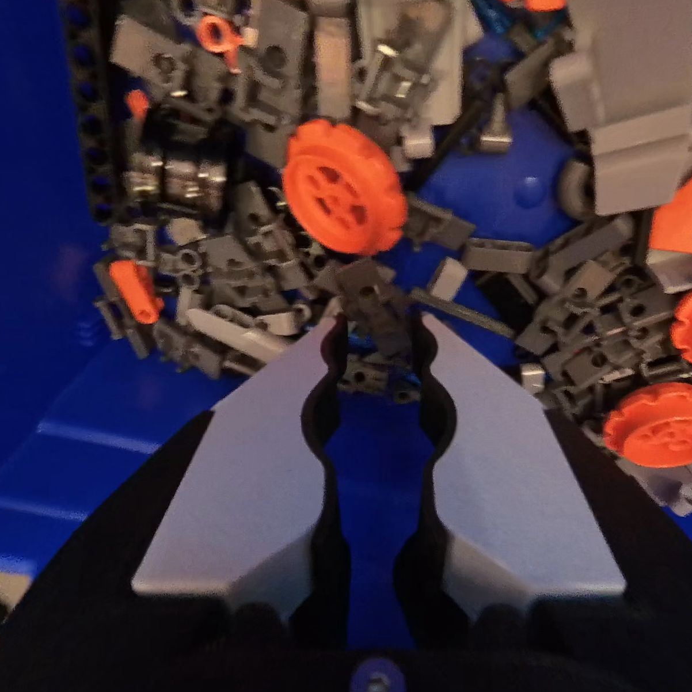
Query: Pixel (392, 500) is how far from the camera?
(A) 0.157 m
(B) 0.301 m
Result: A
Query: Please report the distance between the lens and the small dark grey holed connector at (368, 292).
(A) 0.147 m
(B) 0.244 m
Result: A
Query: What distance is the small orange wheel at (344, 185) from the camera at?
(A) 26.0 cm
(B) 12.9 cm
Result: B
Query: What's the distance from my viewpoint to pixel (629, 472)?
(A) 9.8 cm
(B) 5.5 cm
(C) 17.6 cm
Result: C
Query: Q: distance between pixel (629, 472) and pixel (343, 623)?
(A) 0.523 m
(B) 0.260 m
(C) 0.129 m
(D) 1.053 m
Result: C
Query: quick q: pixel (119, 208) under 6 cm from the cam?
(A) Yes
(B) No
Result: B
